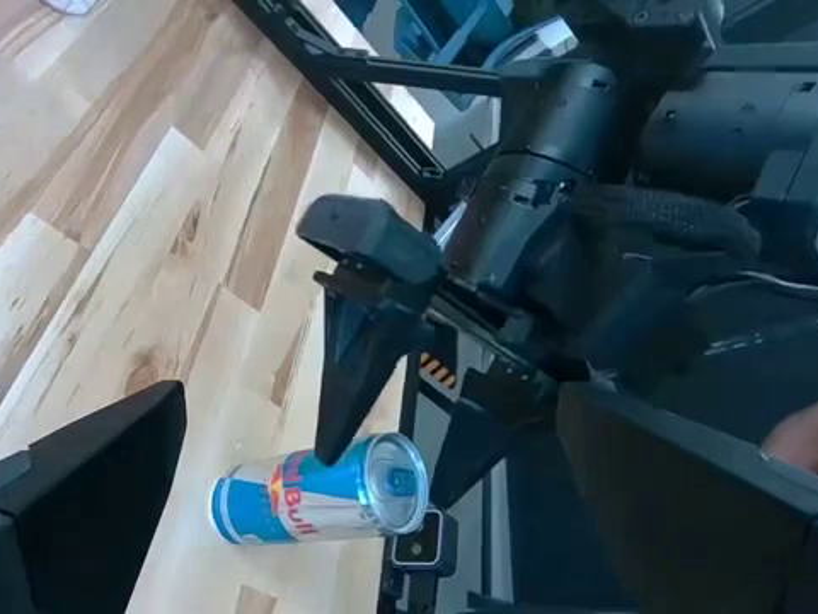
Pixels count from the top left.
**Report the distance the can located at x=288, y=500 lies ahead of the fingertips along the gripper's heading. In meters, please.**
Something like 0.161 m.

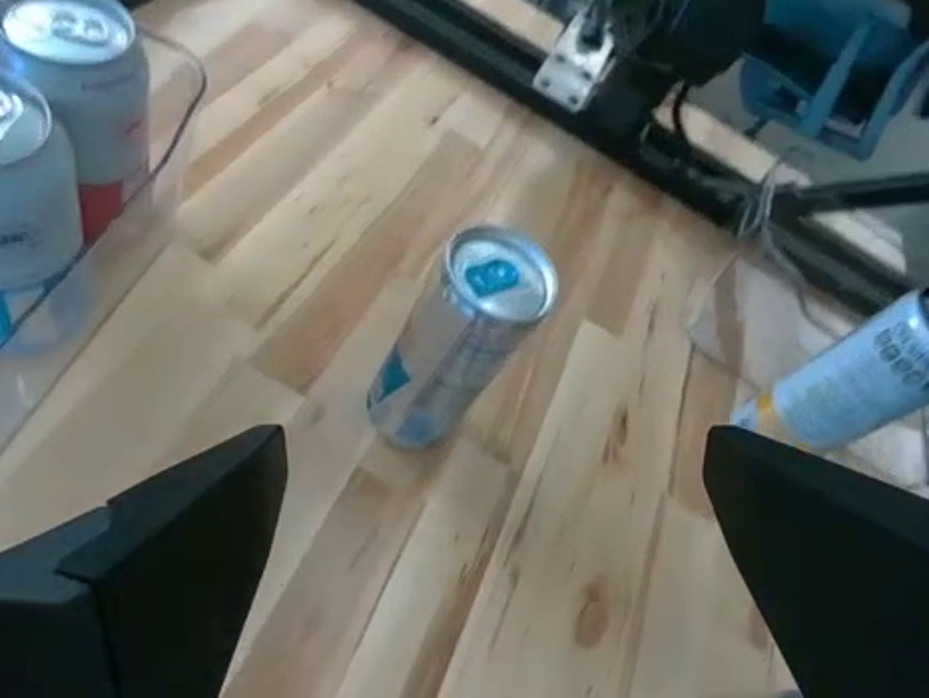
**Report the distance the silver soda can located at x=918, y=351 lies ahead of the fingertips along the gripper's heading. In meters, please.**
Something like 0.227 m.

